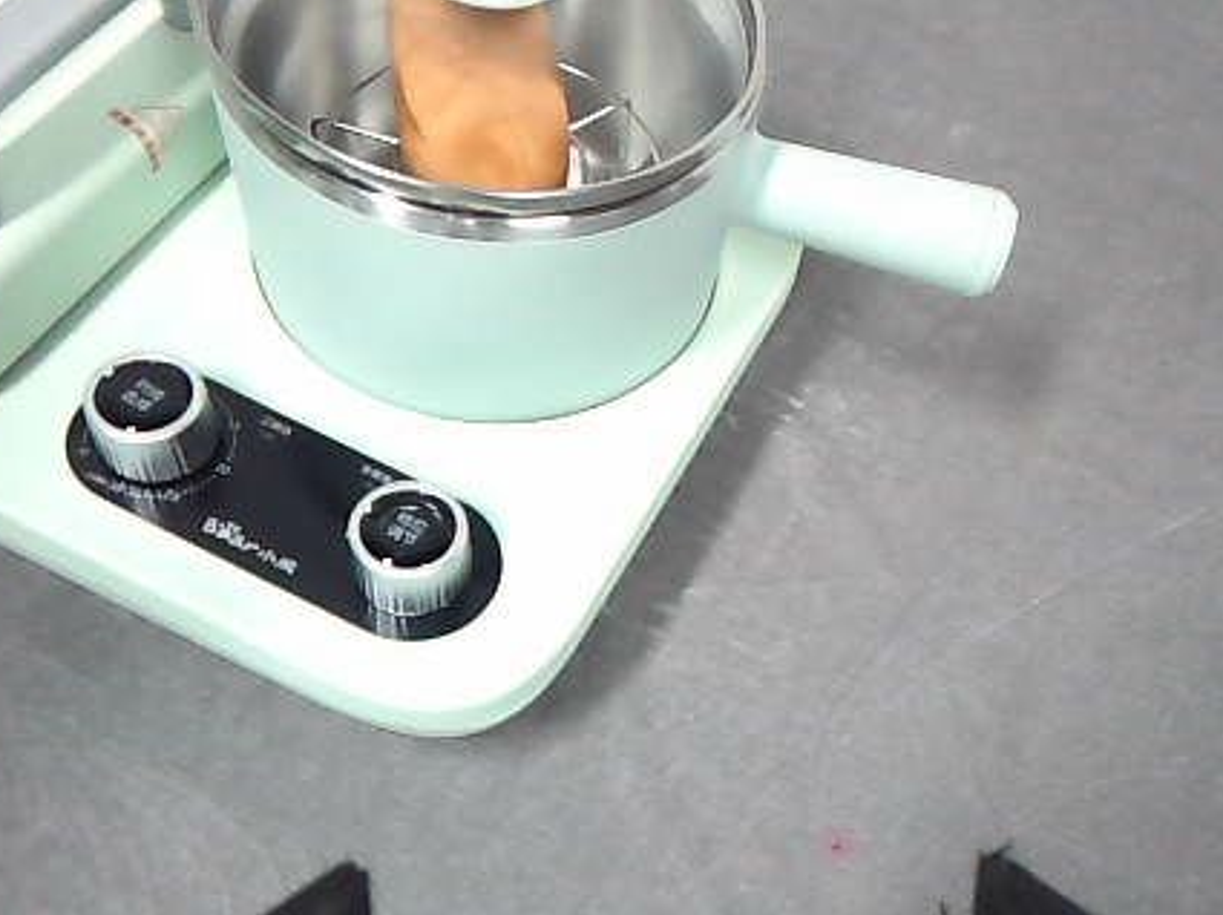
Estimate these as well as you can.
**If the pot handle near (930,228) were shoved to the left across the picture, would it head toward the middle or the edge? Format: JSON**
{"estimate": "the middle"}

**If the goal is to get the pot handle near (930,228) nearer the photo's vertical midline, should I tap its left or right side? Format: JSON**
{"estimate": "right"}

